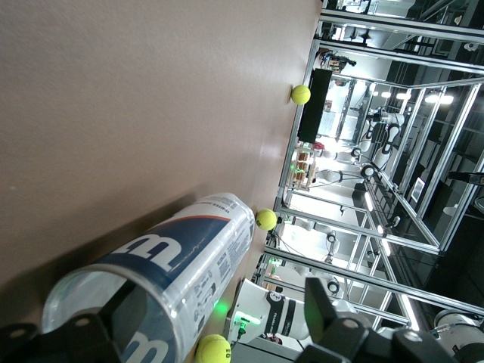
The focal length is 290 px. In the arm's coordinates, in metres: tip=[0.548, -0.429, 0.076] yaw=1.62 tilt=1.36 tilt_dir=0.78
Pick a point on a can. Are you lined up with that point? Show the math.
Can: at (174, 265)
Going straight down, the gripper lands at: (199, 287)
Gap right in the picture ≈ 0.002 m
Gap up in the picture ≈ 0.017 m
Picture right, in the arm's axes = (cos(yaw), sin(yaw)) = (cos(1.62), sin(1.62)) = (-0.049, 0.999)
Picture up, in the arm's axes = (-sin(yaw), cos(yaw)) = (-0.999, -0.049)
Move = gap right · picture right + gap up · picture up = 0.002 · (-0.049, 0.999) + 0.017 · (-0.999, -0.049) = (-0.017, 0.001) m
Target = tip + move = (0.548, -0.429) + (-0.017, 0.001) = (0.531, -0.428) m
Length of the move = √((-0.017)² + 0.001²) = 0.017 m
Lined up (within 0.02 m)? 0.017 < 0.02, so yes
